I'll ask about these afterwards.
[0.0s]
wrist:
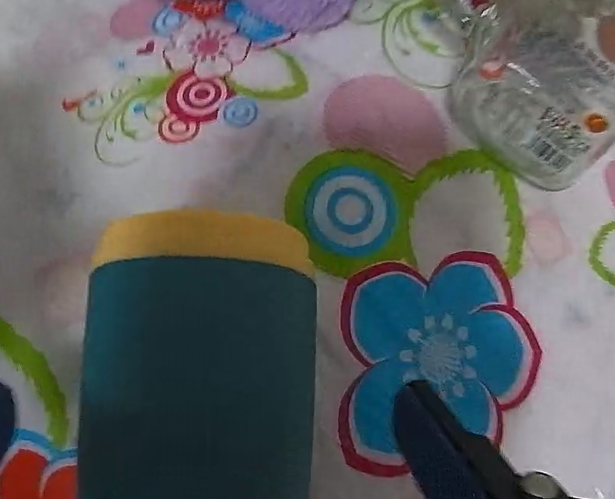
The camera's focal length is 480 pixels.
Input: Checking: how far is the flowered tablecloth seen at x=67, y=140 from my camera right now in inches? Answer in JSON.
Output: {"value_in": 7.2}
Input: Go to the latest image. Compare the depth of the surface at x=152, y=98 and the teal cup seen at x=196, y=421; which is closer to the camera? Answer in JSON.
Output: {"value": "teal cup seen at x=196, y=421"}
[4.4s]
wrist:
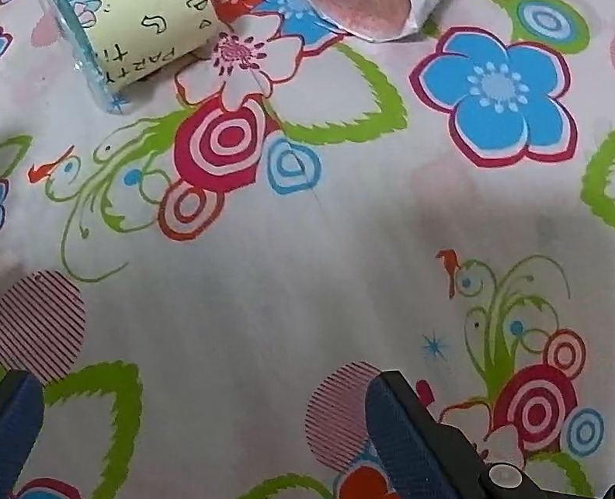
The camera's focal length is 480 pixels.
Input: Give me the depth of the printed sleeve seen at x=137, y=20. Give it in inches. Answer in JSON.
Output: {"value_in": 7.3}
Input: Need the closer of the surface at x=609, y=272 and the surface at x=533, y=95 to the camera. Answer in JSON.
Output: {"value": "surface at x=609, y=272"}
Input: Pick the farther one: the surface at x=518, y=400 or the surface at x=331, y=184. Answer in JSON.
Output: {"value": "surface at x=331, y=184"}
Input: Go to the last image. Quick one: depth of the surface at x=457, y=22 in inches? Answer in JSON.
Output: {"value_in": 8.6}
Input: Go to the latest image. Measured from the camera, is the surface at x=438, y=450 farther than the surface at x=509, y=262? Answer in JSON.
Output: {"value": false}
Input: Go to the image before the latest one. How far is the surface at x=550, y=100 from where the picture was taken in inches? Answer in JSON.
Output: {"value_in": 6.2}
